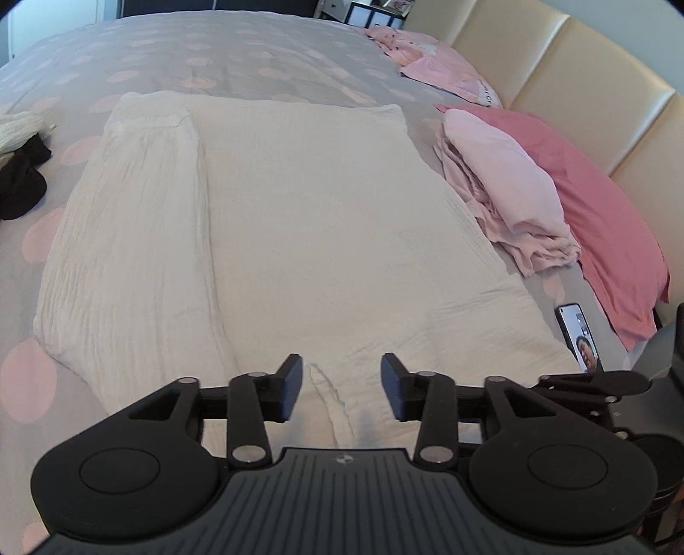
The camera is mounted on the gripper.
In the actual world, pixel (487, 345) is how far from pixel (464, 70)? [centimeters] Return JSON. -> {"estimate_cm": 112}
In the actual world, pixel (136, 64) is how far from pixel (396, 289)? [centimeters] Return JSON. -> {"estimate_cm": 73}
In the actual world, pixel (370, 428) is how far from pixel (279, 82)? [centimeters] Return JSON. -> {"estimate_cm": 62}
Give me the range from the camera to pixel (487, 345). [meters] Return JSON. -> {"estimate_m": 0.30}
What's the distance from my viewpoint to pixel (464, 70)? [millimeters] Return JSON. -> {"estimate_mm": 945}
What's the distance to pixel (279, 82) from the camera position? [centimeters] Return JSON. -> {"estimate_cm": 54}
